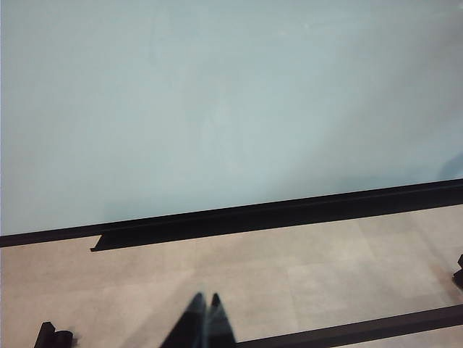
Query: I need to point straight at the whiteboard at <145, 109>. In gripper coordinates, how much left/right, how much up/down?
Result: 12.2 centimeters to the left; 6.2 centimeters down
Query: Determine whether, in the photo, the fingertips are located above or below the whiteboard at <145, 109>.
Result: below
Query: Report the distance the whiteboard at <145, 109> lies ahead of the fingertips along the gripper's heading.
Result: 37.8 centimeters
